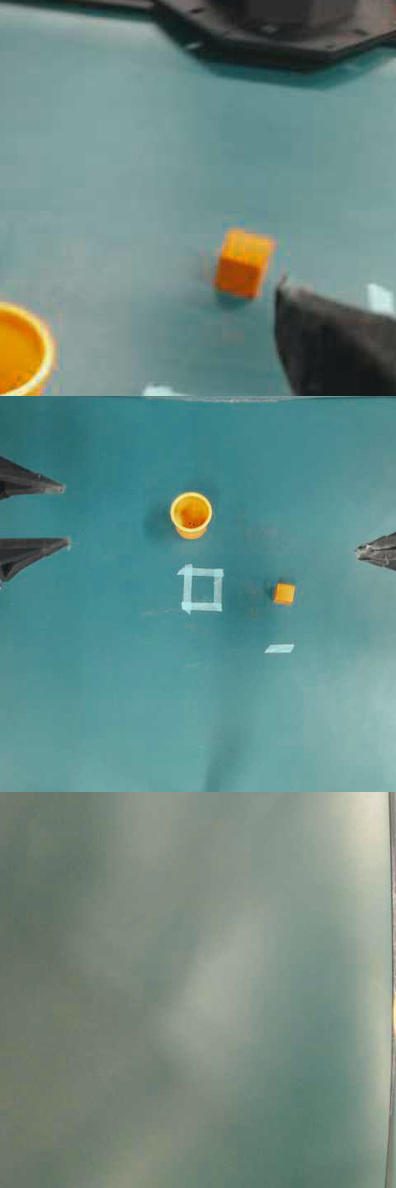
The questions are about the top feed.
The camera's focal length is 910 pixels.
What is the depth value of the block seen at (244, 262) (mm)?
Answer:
Looks like 497mm.
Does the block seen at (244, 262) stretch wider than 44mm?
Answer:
no
